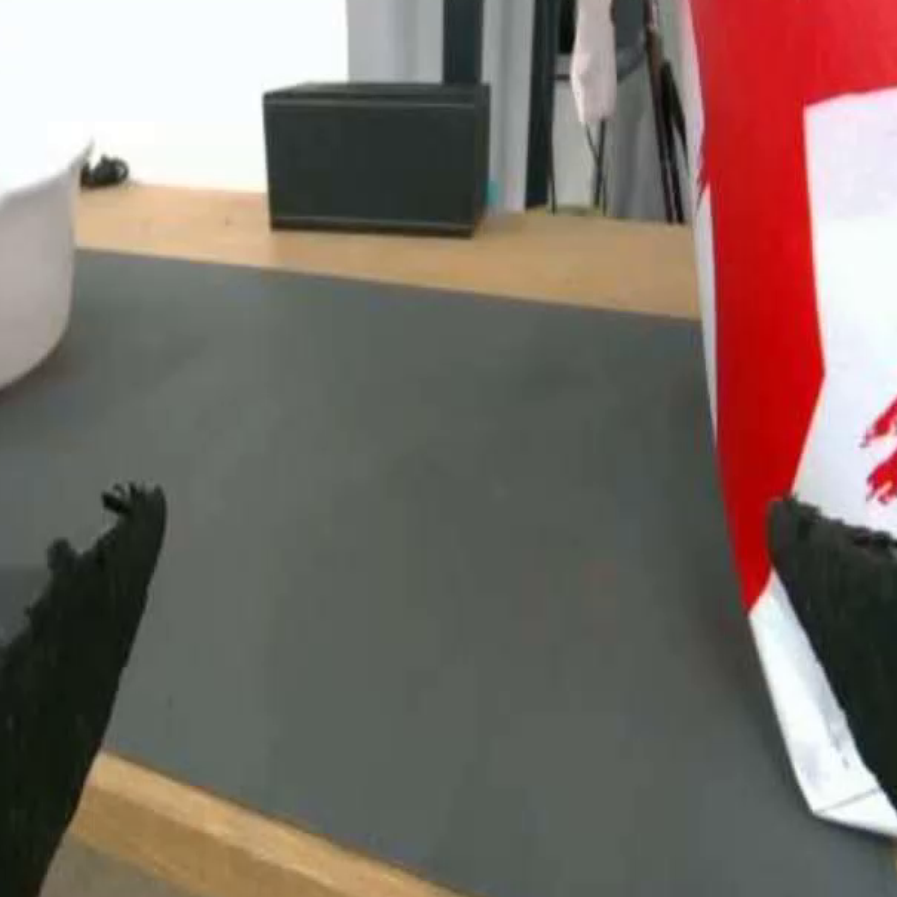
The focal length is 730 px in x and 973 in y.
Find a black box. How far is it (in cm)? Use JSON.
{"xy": [361, 154], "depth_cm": 68.3}
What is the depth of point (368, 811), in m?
0.221
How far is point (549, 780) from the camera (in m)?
0.229
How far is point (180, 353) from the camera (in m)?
0.485
